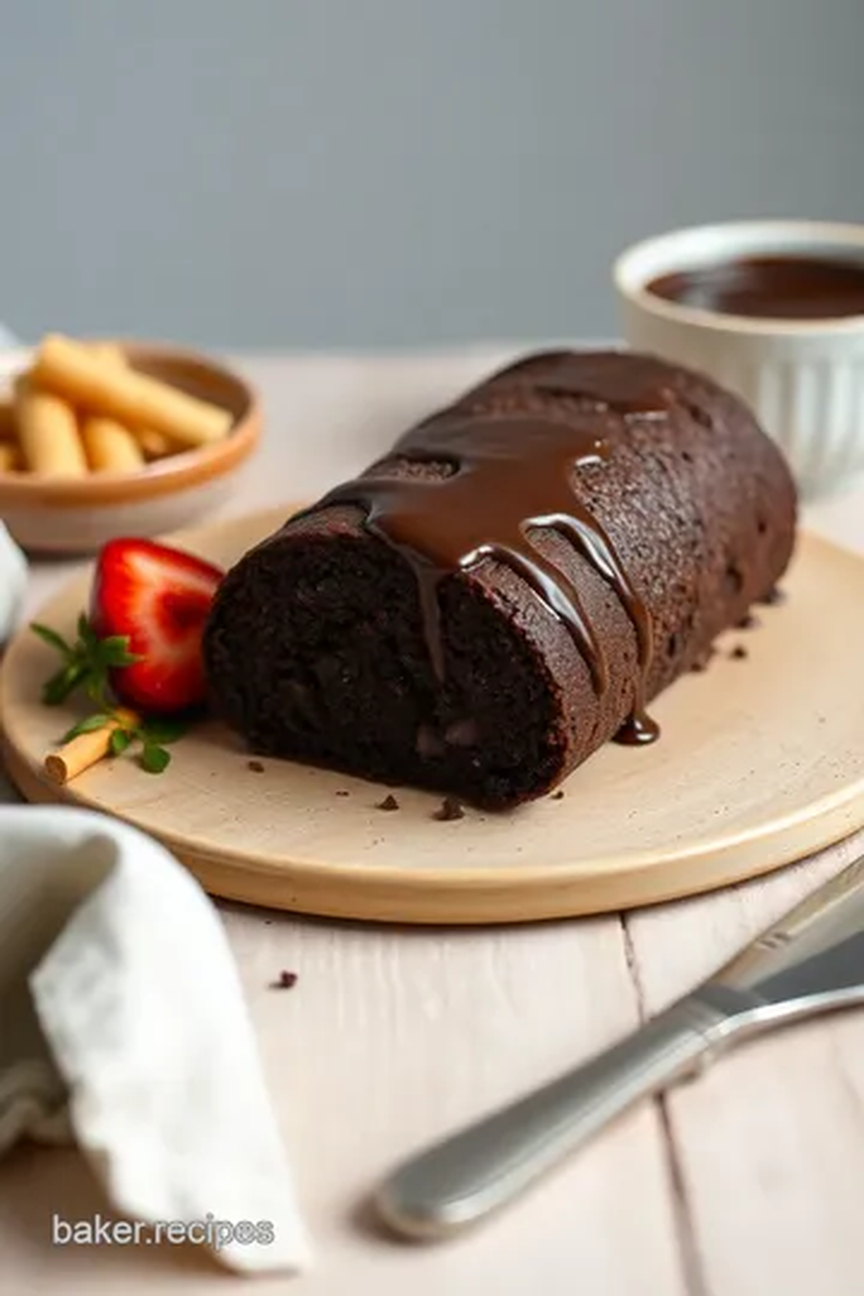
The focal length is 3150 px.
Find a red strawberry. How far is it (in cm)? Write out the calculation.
Pixel: (154, 622)
Endpoints: (142, 541), (169, 714)
Apparent size = sqrt((169 - 142)^2 + (714 - 541)^2) = 175 px
Actual size ≈ 3.8 cm
Depth = focal length * actual size / apparent size = 3150 * 3.8 / 175 = 68.4 cm
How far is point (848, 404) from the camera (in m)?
0.81
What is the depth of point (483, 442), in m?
0.69
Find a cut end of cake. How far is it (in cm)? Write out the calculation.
Pixel: (378, 673)
Endpoints: (219, 596), (565, 754)
Apparent size = sqrt((565 - 219)^2 + (754 - 596)^2) = 380 px
Actual size ≈ 8.0 cm
Depth = focal length * actual size / apparent size = 3150 * 8.0 / 380 = 66.3 cm
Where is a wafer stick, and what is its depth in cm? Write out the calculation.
Pixel: (126, 394)
Endpoints: (37, 356), (226, 433)
Apparent size = sqrt((226 - 37)^2 + (433 - 356)^2) = 204 px
Actual size ≈ 5.2 cm
Depth = focal length * actual size / apparent size = 3150 * 5.2 / 204 = 80.3 cm
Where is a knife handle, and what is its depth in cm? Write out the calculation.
Pixel: (541, 1126)
Endpoints: (390, 1225), (721, 1014)
Apparent size = sqrt((721 - 390)^2 + (1225 - 1014)^2) = 393 px
Actual size ≈ 6.8 cm
Depth = focal length * actual size / apparent size = 3150 * 6.8 / 393 = 54.5 cm
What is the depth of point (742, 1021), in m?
0.57
